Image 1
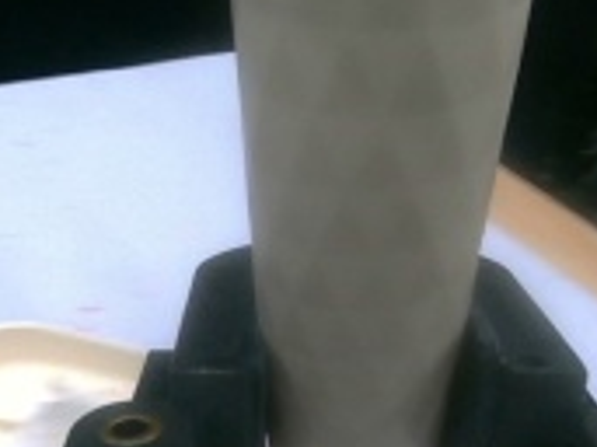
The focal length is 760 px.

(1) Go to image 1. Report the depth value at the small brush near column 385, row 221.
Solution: 0.071 metres
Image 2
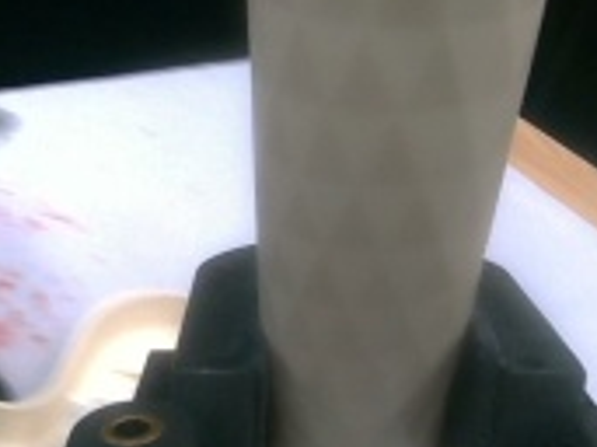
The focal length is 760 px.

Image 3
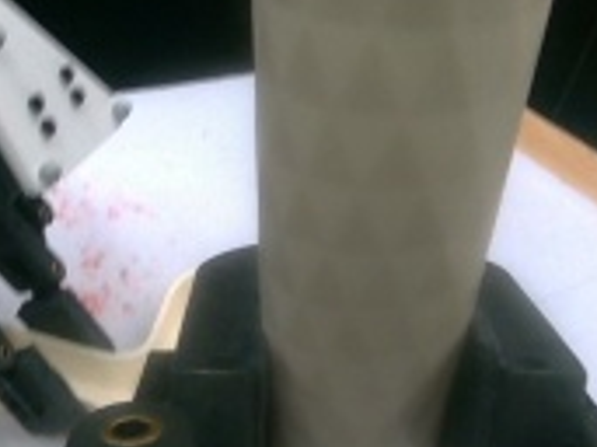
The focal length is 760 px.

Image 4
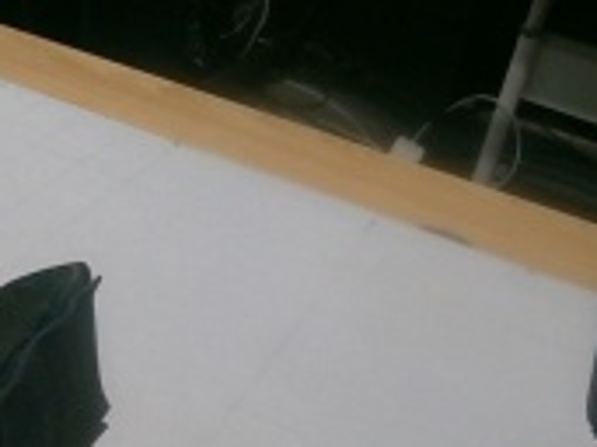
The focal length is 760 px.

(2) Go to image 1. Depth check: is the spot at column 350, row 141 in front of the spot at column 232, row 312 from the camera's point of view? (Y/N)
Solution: Y
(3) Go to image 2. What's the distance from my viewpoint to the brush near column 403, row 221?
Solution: 0.071 metres
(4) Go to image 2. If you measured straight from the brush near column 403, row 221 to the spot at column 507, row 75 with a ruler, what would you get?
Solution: 0.016 metres
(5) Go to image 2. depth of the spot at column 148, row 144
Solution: 0.423 metres
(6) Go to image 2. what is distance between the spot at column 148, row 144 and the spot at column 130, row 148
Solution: 0.011 metres
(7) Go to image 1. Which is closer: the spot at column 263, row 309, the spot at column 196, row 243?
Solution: the spot at column 263, row 309
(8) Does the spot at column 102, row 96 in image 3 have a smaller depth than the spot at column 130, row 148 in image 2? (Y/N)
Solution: Y
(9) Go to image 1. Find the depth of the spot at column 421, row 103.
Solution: 0.065 metres
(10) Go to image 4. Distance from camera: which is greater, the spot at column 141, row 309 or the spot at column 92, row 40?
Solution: the spot at column 92, row 40
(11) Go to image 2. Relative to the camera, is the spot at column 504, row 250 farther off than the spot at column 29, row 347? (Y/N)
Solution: Y
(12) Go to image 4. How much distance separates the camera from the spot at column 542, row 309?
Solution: 0.342 metres
